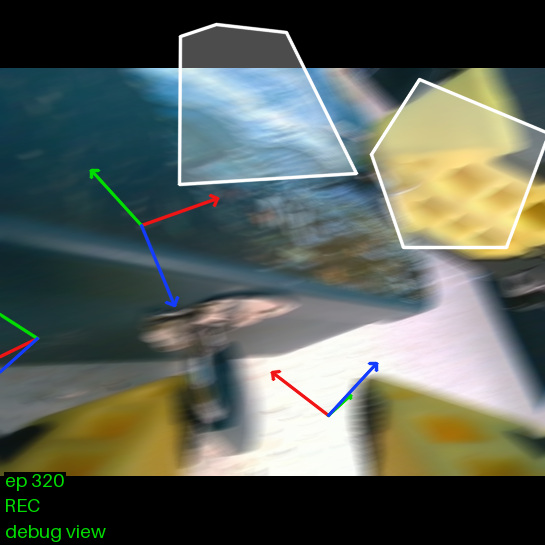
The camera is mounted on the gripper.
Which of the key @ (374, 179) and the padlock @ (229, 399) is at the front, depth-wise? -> the padlock
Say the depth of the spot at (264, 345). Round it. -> 13 centimetres
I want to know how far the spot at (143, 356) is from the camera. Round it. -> 11 centimetres
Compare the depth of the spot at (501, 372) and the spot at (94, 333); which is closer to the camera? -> the spot at (94, 333)
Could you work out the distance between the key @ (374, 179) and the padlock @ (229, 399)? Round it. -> 8 centimetres
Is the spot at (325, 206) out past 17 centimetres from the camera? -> no
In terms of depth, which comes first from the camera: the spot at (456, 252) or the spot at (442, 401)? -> the spot at (442, 401)
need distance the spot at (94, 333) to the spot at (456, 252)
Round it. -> 12 centimetres
